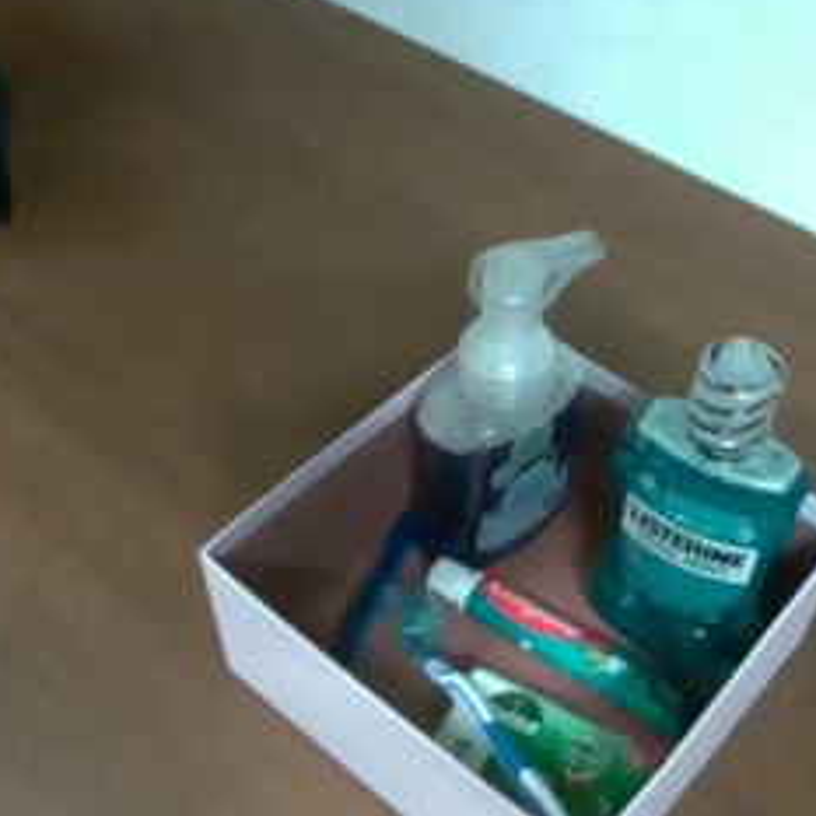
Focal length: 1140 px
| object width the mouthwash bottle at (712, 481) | 0.072 meters |
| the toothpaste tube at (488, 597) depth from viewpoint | 0.525 meters |
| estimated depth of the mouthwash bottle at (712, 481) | 0.433 meters |
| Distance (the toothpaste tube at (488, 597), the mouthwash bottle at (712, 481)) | 0.138 meters |
